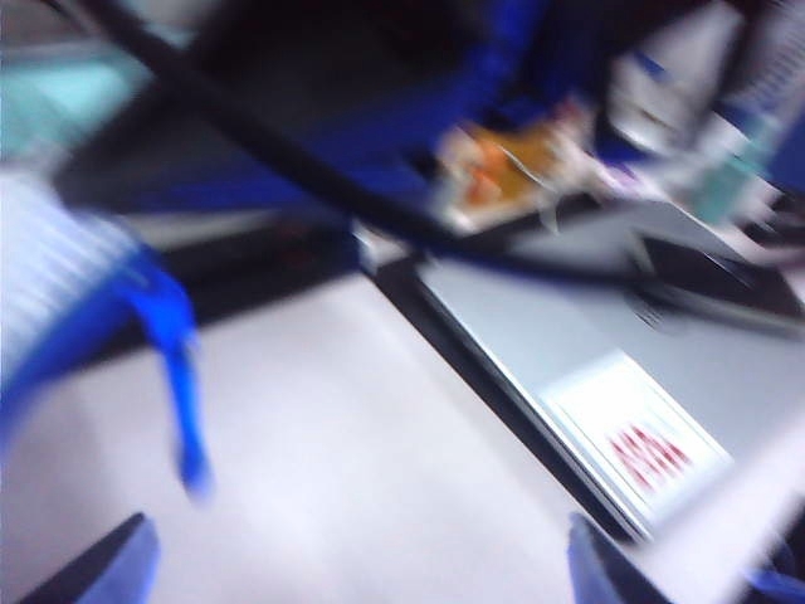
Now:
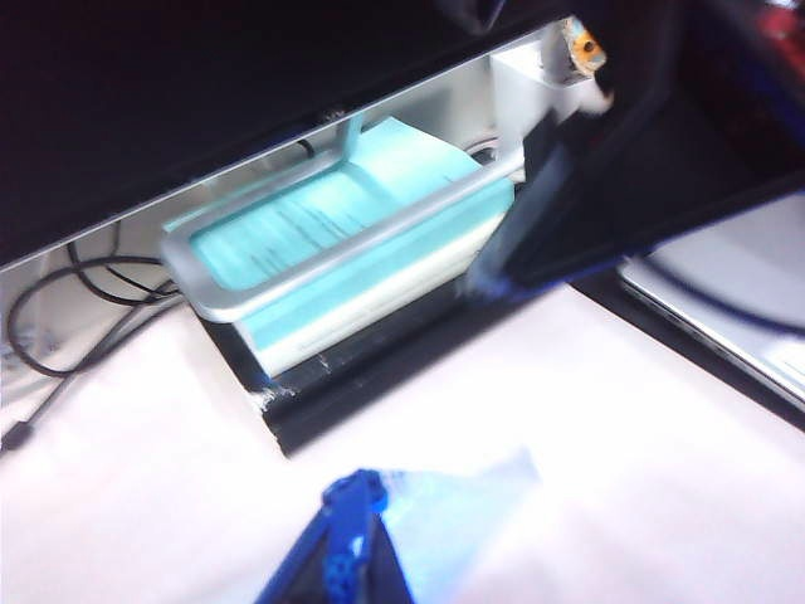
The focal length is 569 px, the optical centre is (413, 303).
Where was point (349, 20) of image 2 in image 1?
out of view
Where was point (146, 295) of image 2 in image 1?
out of view
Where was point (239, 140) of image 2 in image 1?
out of view
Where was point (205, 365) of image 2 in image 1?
out of view
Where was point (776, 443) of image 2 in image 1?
[533, 493]
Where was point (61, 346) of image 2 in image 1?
out of view
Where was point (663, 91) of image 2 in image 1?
moved
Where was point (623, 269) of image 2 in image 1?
[426, 273]
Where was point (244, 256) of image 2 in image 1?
out of view
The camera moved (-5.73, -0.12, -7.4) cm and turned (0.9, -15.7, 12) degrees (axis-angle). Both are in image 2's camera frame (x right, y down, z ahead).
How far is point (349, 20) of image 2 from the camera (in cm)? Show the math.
Same point in image 1: out of view, so can't triangulate
Estimated depth ≈ 38.3 cm
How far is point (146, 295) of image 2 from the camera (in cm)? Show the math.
Same point in image 1: out of view, so can't triangulate
Estimated depth ≈ 55.8 cm
